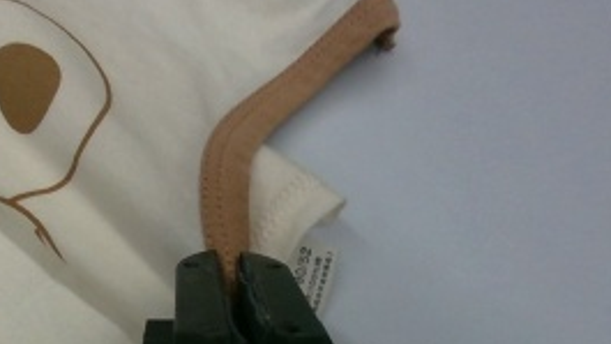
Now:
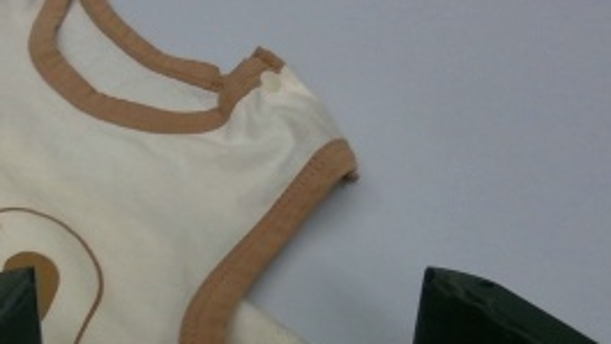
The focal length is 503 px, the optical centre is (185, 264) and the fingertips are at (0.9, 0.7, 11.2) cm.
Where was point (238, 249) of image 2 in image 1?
[262, 92]
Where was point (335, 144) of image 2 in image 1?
out of view
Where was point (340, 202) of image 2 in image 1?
[375, 62]
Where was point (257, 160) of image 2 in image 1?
[290, 4]
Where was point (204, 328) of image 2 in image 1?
[228, 161]
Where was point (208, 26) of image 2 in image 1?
out of view
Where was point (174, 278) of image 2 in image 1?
[192, 106]
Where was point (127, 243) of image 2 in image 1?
[139, 64]
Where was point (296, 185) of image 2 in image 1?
[332, 34]
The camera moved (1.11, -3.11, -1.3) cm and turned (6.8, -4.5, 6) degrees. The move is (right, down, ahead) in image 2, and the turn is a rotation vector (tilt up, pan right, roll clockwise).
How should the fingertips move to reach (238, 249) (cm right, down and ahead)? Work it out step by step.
Same point in image 1: (262, 92)
Lens distortion: small
Without the rotation = (262, 92) rotated by (-6.8, 4.5, -6) degrees = (285, 146)
Disparity in y = 146 - 249 = -103 px
Pixels from centre = 146 - 264 = -118 px
Depth = (focal length * move down - pixels from centre * move ahead) / disparity = (503 * (-3.11) - (-118) * (-1.3)) / (-103) = (-1564.33 - 153.4) / (-103) = -1717.73 / (-103) = 16.7 cm
Right of the camera = (x - centre x) * depth / focal length = (238 - 185) * 16.7 / 503 = 1.8 cm
Down from the camera = (y - centre y) * depth / focal length = (249 - 264) * 16.7 / 503 = -0.5 cm
From the fingertips = (right, down, depth) - fingertips = (1.8, -0.5, 16.7) - (0.9, 0.7, 11.2) = (0.9, -1.2, 5.5) cm
Between the fingers? no
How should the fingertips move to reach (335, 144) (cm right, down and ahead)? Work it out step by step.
Same point in image 1: out of view, so can't triangulate
Estimated depth ~ 18.0 cm
Right of the camera = (x - centre x) * depth / focal length = (335 - 185) * 18.0 / 503 = 5.4 cm
Down from the camera = (y - centre y) * depth / focal length = (144 - 264) * 18.0 / 503 = -4.3 cm
From the fingertips = (right, down, depth) - fingertips = (5.4, -4.3, 18.0) - (0.9, 0.7, 11.2) = (4.5, -5.0, 6.8) cm
Between the fingers? no
